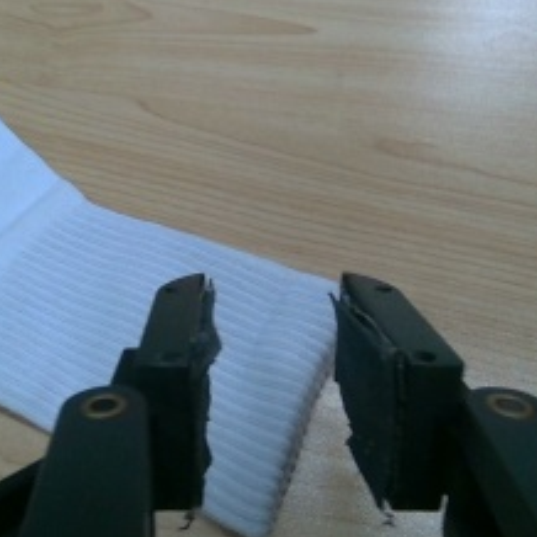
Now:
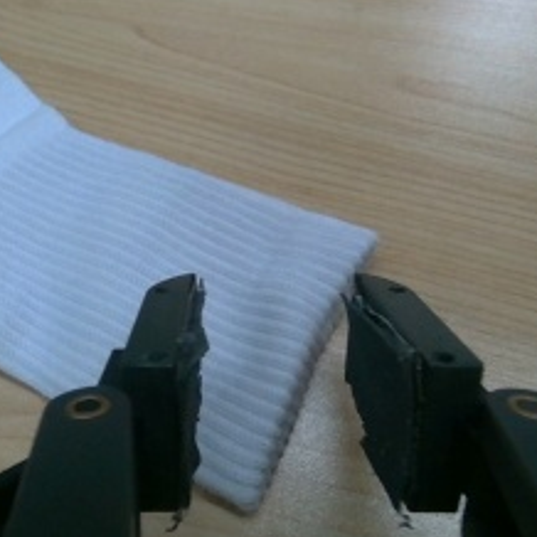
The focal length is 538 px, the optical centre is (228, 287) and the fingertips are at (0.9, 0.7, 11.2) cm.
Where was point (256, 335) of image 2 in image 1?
[259, 388]
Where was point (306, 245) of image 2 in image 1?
[299, 305]
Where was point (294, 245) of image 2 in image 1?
[288, 305]
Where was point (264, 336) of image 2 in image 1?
[266, 389]
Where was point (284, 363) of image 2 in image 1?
[283, 413]
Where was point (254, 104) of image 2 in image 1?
[249, 171]
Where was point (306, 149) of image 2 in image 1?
[296, 211]
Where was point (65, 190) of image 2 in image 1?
[85, 261]
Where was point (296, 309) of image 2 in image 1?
[292, 365]
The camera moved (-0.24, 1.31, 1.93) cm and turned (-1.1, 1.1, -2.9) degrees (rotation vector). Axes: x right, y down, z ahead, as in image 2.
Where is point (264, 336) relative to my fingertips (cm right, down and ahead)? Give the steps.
In image 1: (266, 389)
Lens distortion: small
Corrected for the turn = (266, 389) rotated by (1.1, -1.1, 2.9) degrees = (251, 380)
Parallax in y = 380 - 336 = 44 px
Pixels from centre = 380 - 287 = 93 px
Depth = (focal length · move down - pixels from centre · move ahead) / parallax = (538 · 1.31 - 93 · 1.93) / 44 = (704.78 - 179.49) / 44 = 525.29 / 44 = 11.9 cm
Right of the camera = (x - centre x) · depth / focal length = (264 - 228) · 11.9 / 538 = 0.8 cm
Down from the camera = (y - centre y) · depth / focal length = (336 - 287) · 11.9 / 538 = 1.1 cm
Offset = (right, down, depth) - fingertips = (0.8, 1.1, 11.9) - (0.9, 0.7, 11.2) = (-0.1, 0.4, 0.7) cm
Between the fingers? maybe
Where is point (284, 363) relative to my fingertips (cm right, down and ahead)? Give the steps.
In image 1: (283, 413)
Lens distortion: small
Corrected for the turn = (283, 413) rotated by (1.1, -1.1, 2.9) degrees = (266, 404)
Parallax in y = 404 - 363 = 41 px
Pixels from centre = 404 - 287 = 117 px
Depth = (focal length · move down - pixels from centre · move ahead) / parallax = (538 · 1.31 - 117 · 1.93) / 41 = (704.78 - 225.81) / 41 = 478.97 / 41 = 11.7 cm
Right of the camera = (x - centre x) · depth / focal length = (284 - 228) · 11.7 / 538 = 1.2 cm
Down from the camera = (y - centre y) · depth / focal length = (363 - 287) · 11.7 / 538 = 1.7 cm
Offset = (right, down, depth) - fingertips = (1.2, 1.7, 11.7) - (0.9, 0.7, 11.2) = (0.3, 1.0, 0.5) cm
Between the fingers? maybe
